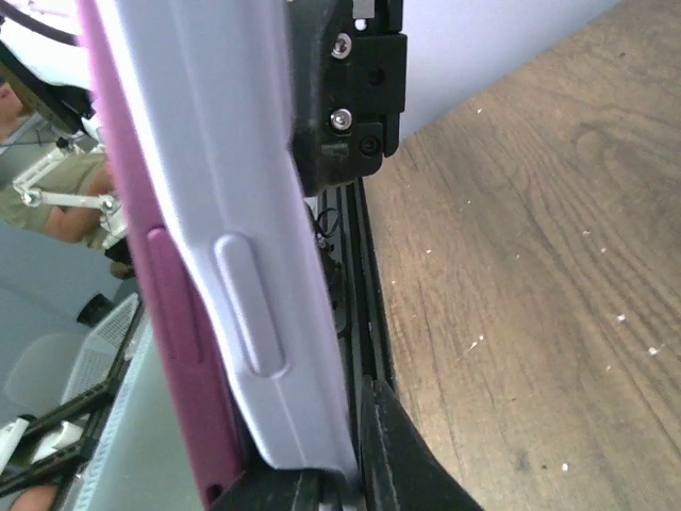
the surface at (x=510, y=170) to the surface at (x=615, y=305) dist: 21.8 cm.
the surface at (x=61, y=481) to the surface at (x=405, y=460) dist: 83.6 cm.
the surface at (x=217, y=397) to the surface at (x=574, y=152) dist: 49.2 cm.
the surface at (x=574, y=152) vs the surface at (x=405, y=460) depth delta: 38.8 cm.
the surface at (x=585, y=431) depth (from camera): 28.4 cm.
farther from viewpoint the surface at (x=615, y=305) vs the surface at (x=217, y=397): The surface at (x=615, y=305).
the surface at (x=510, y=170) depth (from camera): 49.1 cm.
